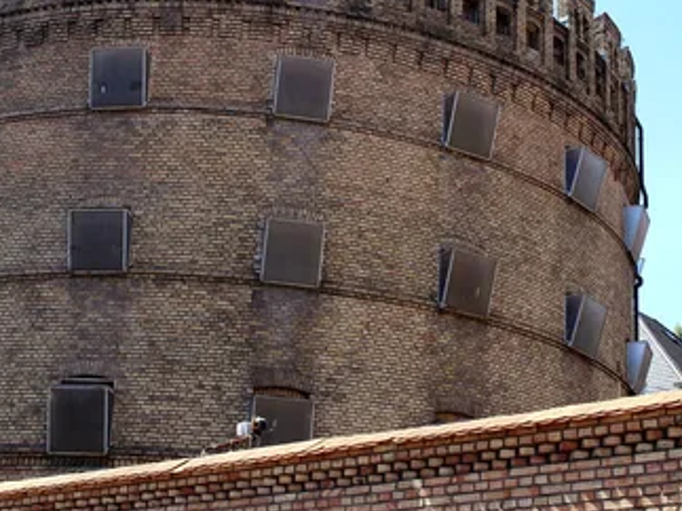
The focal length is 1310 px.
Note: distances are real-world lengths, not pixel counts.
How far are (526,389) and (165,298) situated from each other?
6.34 m

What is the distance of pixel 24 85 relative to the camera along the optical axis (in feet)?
73.8

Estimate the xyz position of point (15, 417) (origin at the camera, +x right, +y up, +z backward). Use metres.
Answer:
(-5.01, -2.49, -20.29)

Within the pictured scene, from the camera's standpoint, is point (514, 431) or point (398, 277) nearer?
point (514, 431)

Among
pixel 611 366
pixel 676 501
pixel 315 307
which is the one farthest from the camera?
pixel 611 366

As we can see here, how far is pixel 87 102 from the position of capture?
71.9 ft

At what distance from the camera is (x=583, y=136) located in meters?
24.8

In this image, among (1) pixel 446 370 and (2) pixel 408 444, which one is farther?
(1) pixel 446 370

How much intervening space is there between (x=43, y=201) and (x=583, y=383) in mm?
10006

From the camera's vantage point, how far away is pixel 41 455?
65.9 feet

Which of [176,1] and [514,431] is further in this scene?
[176,1]

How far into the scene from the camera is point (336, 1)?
2238cm

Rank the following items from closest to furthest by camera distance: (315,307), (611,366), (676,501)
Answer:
(676,501) < (315,307) < (611,366)

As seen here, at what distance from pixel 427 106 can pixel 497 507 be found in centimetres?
1330

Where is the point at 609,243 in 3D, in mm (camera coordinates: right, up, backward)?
(5191, 225, -25177)

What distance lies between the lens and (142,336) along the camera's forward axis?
806 inches

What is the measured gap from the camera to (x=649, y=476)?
918 centimetres

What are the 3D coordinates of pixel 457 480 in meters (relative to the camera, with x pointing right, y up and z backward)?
(0.91, -1.77, -10.25)

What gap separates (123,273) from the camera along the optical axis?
20.8 m

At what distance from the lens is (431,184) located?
22.1m

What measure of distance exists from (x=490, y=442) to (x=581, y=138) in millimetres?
15471

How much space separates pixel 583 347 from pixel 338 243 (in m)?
5.35

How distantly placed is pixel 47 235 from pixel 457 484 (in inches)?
493
